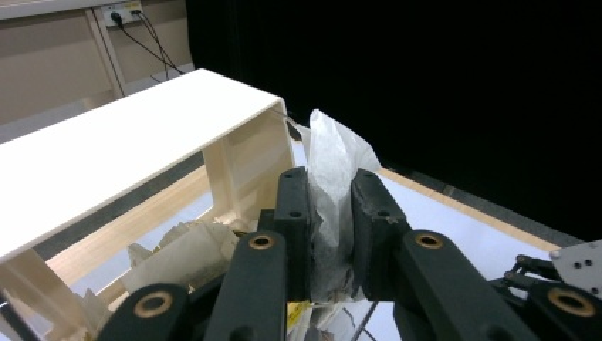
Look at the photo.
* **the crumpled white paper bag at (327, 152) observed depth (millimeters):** 101
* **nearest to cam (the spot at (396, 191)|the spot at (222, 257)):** spot at (222, 257)
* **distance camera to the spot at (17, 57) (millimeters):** 1137
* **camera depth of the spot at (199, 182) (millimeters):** 491
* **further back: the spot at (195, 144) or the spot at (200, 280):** spot at (200, 280)
